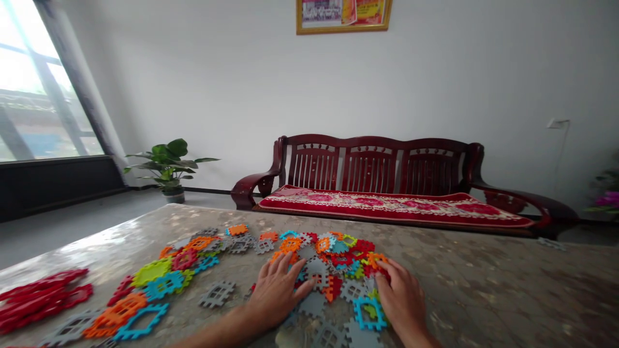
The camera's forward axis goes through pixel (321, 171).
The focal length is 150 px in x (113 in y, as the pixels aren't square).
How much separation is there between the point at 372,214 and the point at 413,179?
73.8 cm

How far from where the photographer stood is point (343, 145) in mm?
1368

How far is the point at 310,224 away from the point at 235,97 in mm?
1637

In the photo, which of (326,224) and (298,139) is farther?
(298,139)

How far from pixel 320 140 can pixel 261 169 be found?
73.3cm

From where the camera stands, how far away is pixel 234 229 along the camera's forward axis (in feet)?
1.659

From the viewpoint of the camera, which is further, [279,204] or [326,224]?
[279,204]

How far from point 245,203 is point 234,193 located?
106 mm

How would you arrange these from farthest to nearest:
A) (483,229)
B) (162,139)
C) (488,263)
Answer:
(162,139) → (483,229) → (488,263)

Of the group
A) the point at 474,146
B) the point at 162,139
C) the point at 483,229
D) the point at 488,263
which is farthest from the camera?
the point at 162,139

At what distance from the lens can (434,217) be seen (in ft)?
2.865

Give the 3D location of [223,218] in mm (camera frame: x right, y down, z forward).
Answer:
(-392, 248, 611)

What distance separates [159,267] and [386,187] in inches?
55.39

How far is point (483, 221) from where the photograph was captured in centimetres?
86.3

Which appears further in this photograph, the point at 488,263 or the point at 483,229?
the point at 483,229

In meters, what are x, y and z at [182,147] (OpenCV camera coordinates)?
(-1.367, -0.321, 1.495)

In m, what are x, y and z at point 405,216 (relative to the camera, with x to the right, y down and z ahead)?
(0.481, 0.337, 0.869)

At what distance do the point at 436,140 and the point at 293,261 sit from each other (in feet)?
5.202

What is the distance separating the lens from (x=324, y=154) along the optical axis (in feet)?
4.544

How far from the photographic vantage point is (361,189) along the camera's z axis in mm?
1382

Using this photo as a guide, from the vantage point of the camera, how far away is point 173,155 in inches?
63.01

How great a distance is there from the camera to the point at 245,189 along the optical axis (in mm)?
922

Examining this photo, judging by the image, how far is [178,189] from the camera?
169.7cm
